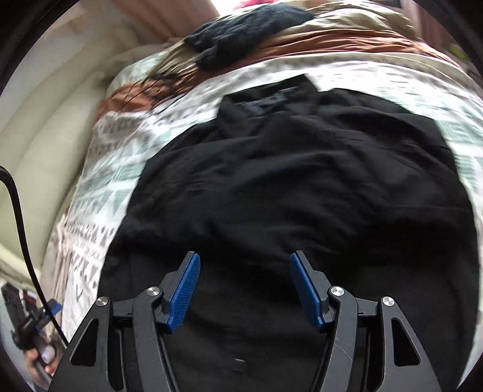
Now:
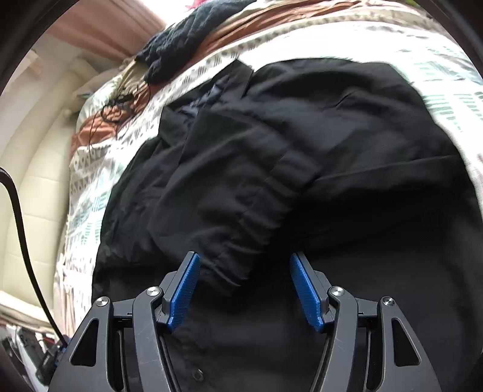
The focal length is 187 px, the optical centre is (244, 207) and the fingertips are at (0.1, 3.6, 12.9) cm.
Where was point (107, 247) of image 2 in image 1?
[136, 221]
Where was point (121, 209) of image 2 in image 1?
[168, 185]
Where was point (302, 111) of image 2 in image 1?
[372, 146]
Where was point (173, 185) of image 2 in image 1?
[245, 177]
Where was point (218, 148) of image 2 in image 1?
[303, 156]
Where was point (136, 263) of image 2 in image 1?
[180, 244]
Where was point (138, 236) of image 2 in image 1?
[190, 217]
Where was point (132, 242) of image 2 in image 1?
[180, 223]
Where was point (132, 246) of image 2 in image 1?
[179, 225]
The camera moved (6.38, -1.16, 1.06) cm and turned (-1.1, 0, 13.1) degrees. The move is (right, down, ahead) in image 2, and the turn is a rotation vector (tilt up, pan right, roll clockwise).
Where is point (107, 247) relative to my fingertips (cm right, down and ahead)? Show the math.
Match in image 1: (136, 221)
Lens distortion: too large to triangulate
Depth by eye ≈ 22.6 cm
Right of the camera ≈ -21.2 cm
Down from the camera ≈ 6.1 cm
From the fingertips = (right, down, depth) - fingertips = (-21.2, 6.1, 22.6) - (0.1, 3.6, 12.9) = (-21.3, 2.5, 9.7) cm
If I closed now, would that point be between the fingertips? no
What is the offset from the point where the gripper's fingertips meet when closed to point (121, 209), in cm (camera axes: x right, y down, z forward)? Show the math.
Match in image 1: (168, 185)
Lens distortion: too large to triangulate
Depth by eye ≈ 21.4 cm
Right of the camera ≈ -16.8 cm
Down from the camera ≈ 0.3 cm
From the fingertips = (right, down, depth) - fingertips = (-16.8, 0.3, 21.4) - (0.1, 3.6, 12.9) = (-16.9, -3.3, 8.5) cm
If I closed now, would that point be between the fingertips? no
